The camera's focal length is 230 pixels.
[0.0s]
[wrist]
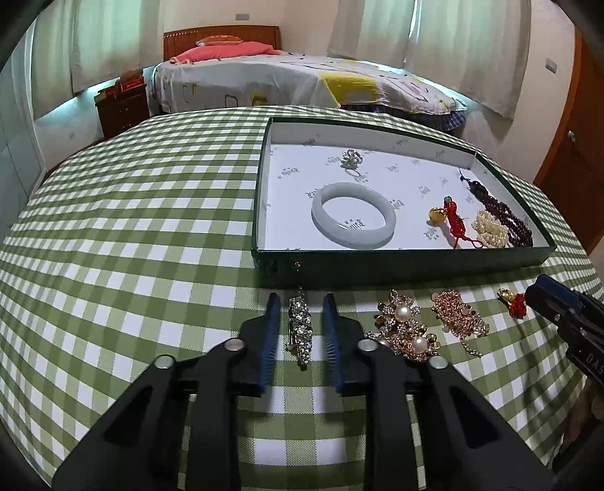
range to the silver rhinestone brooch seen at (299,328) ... 116 millimeters
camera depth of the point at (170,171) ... 218 millimeters
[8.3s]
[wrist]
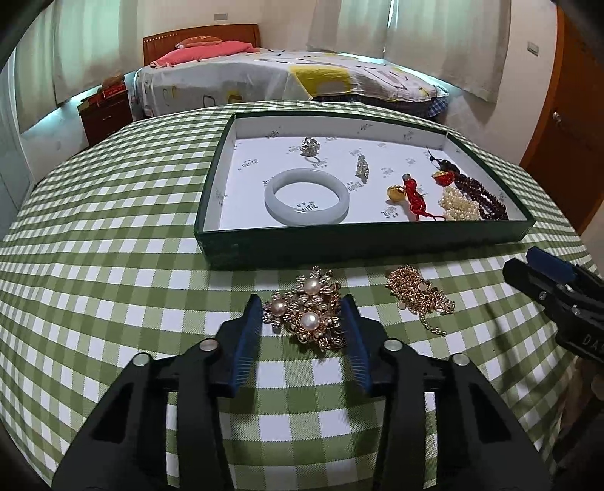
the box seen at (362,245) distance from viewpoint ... 140 millimeters
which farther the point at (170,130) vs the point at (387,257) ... the point at (170,130)
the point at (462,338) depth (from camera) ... 116 millimeters
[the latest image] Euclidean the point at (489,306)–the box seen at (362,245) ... 118 millimeters
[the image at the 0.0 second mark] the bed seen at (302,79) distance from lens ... 459 millimeters
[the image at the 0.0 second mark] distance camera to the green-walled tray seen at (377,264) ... 122 millimeters
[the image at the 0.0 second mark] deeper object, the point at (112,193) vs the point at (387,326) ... the point at (112,193)
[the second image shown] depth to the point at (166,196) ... 190 millimeters
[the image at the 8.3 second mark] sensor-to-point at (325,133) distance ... 282 millimeters
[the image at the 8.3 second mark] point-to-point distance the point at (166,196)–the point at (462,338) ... 267 millimeters
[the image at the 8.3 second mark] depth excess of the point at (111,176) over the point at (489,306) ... 82 millimeters
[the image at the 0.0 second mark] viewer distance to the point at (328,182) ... 217 millimeters
